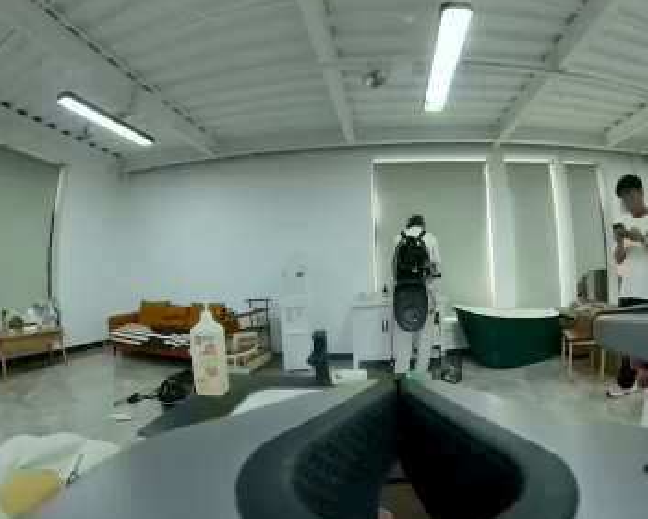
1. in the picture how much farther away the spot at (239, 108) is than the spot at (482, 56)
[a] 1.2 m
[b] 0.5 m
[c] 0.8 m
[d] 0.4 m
a
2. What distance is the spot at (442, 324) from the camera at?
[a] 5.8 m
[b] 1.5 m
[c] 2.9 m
c
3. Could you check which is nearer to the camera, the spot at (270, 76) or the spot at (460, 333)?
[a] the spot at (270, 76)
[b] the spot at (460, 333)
a
